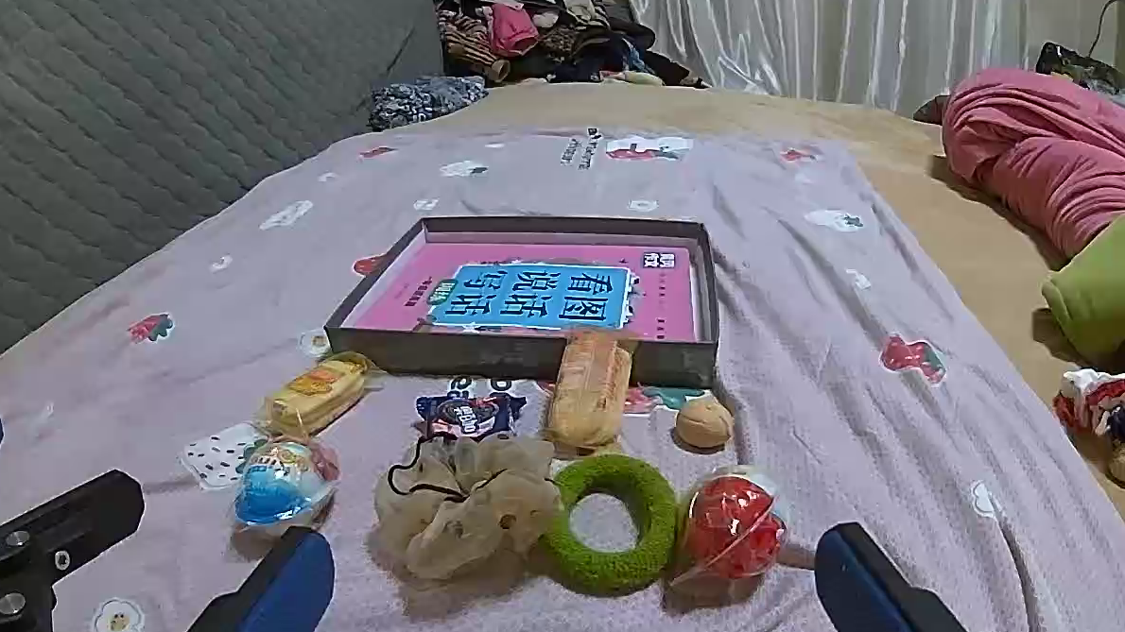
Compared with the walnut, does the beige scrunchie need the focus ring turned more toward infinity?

No

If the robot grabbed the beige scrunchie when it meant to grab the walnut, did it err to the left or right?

Left

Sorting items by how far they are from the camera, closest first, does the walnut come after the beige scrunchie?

Yes

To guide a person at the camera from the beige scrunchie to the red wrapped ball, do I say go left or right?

Right

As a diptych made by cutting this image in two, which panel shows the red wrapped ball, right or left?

Right

